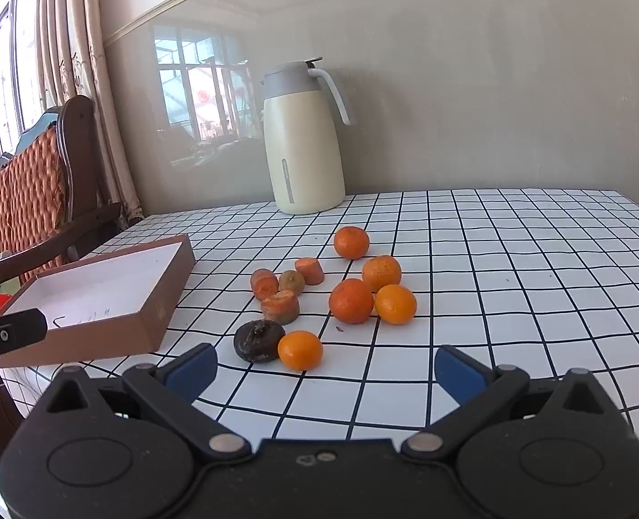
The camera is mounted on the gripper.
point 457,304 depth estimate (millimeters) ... 288
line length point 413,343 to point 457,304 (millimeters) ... 67
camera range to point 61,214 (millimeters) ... 696
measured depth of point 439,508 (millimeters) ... 39
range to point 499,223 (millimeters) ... 436
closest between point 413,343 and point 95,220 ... point 413,343
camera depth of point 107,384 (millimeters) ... 75
